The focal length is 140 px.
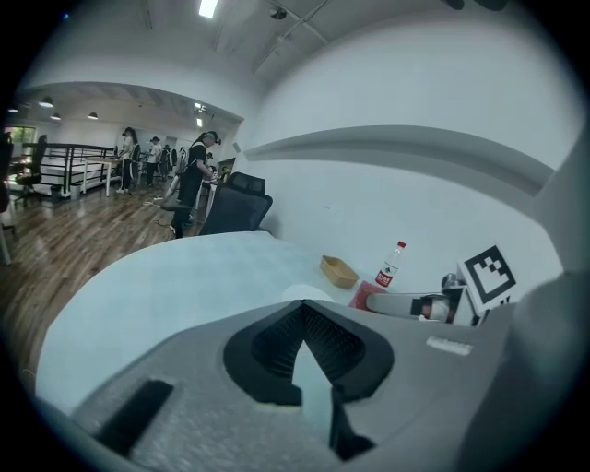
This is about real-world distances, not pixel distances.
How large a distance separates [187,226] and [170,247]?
89.61 inches

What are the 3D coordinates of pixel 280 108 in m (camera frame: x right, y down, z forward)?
(-0.210, -1.611, 1.395)

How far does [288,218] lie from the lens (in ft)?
4.239

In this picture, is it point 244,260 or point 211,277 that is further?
point 244,260

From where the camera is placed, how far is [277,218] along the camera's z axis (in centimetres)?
142.5

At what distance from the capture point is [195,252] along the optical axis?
368 mm

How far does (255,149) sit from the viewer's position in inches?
75.91

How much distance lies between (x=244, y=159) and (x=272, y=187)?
154.0cm

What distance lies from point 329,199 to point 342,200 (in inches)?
4.22

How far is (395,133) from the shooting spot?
52.3 cm

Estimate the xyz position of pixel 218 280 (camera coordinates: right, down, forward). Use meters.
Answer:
(-0.194, 0.113, 0.309)

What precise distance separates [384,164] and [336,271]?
0.655m

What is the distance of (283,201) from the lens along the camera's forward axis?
1.377 m

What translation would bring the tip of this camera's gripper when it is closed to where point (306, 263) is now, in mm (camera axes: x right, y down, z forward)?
(31, 64, 463)

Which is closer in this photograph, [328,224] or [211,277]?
[211,277]

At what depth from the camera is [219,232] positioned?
1082mm

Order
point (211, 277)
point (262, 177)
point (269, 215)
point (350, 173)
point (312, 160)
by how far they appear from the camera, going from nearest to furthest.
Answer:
point (211, 277), point (350, 173), point (312, 160), point (269, 215), point (262, 177)

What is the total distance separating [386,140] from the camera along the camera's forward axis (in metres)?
0.627

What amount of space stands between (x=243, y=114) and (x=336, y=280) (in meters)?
3.300

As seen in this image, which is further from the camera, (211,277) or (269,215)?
(269,215)

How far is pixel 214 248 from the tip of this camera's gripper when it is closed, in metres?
0.429

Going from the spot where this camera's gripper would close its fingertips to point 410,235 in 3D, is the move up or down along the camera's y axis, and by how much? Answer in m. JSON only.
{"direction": "up", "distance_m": 0.052}

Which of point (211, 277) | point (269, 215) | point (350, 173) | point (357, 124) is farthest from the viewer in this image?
point (269, 215)

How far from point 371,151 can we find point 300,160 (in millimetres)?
706

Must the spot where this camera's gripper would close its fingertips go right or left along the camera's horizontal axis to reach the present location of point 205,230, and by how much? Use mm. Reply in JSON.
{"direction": "left", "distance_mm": 778}

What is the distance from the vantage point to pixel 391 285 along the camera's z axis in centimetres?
60.4

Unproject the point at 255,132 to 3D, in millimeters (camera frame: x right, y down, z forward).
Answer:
(-682, -1697, 1934)
